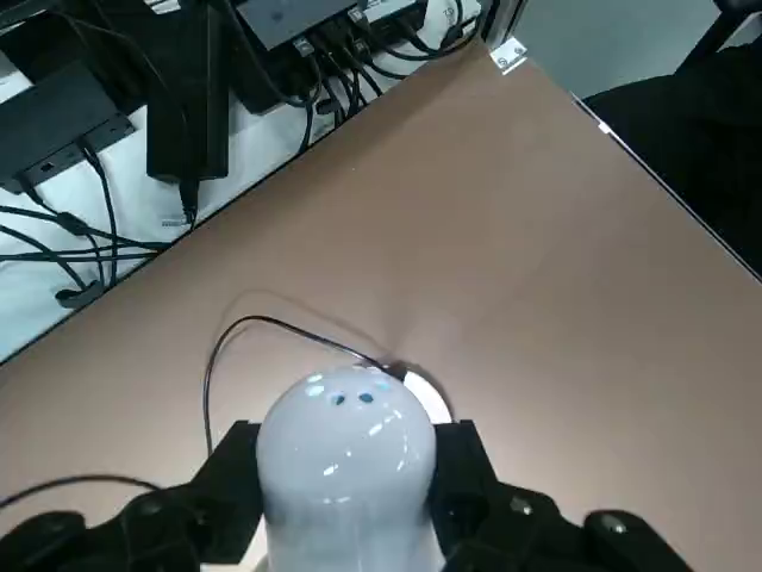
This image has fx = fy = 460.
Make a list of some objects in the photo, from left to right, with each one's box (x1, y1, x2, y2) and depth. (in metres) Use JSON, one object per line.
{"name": "black cable", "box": [0, 474, 164, 511], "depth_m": 0.434}
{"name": "black cable", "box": [0, 251, 156, 263], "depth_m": 0.449}
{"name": "black cable", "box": [79, 141, 118, 287], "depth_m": 0.525}
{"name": "black power adapter", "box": [143, 4, 229, 182], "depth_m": 0.493}
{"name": "black cable", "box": [202, 315, 386, 455], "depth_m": 0.494}
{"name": "black cable", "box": [323, 77, 345, 129], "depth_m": 0.563}
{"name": "black cable", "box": [352, 14, 483, 62], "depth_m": 0.542}

